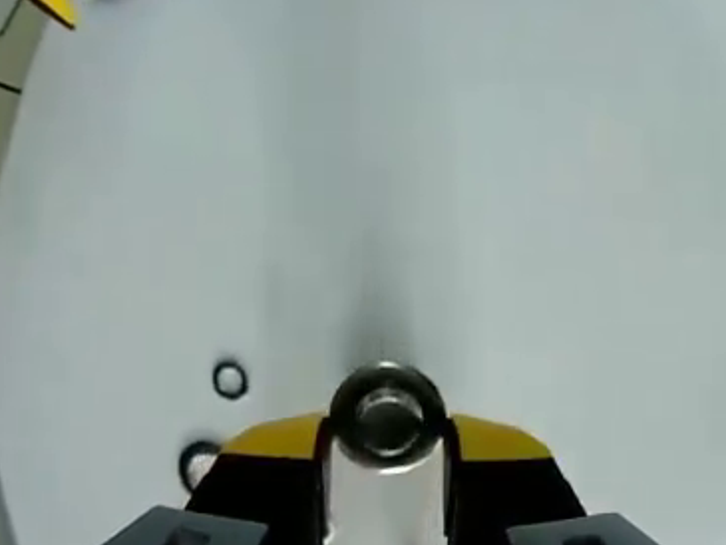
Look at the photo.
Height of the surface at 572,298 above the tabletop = 0.0 centimeters
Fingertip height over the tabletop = 4.9 centimeters
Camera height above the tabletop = 18.6 centimeters
